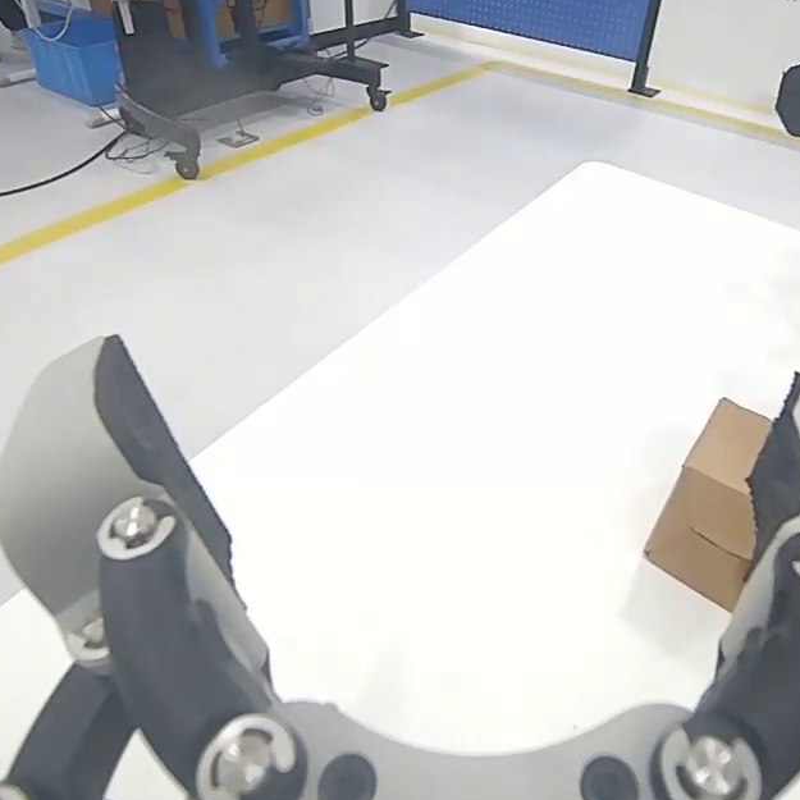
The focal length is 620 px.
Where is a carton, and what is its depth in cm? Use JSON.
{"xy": [708, 499], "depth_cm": 34.1}
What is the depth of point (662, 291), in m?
0.638
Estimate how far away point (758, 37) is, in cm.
281.0
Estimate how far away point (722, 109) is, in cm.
302.3
